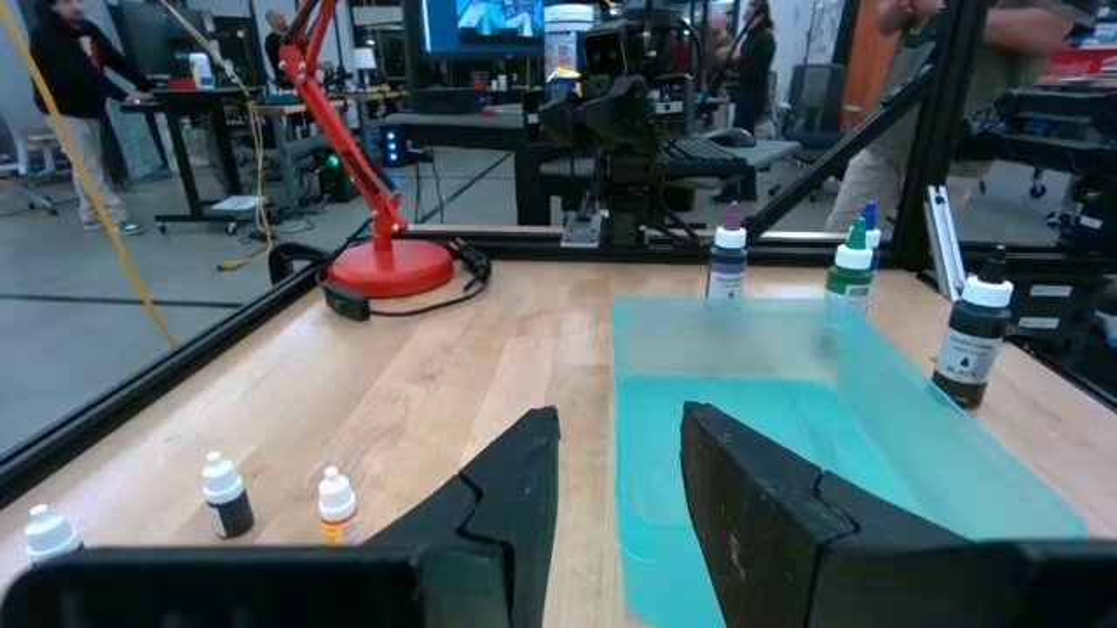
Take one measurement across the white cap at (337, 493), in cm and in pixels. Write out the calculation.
Real span ≈ 2.4 cm
Edge pixels: (337, 470), (337, 518)
Apparent span = 518 − 470 = 48 px
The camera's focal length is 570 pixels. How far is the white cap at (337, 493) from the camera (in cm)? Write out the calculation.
Depth = focal length × real span / apparent span = 570 × 2.4 / 48 = 28.5 cm
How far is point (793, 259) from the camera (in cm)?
71.8
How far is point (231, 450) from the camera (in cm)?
37.3
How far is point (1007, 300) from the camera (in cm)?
38.7
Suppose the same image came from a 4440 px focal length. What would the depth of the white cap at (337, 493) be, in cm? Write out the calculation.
Depth = focal length × real span / apparent span = 4440 × 2.4 / 48 = 222.0 cm
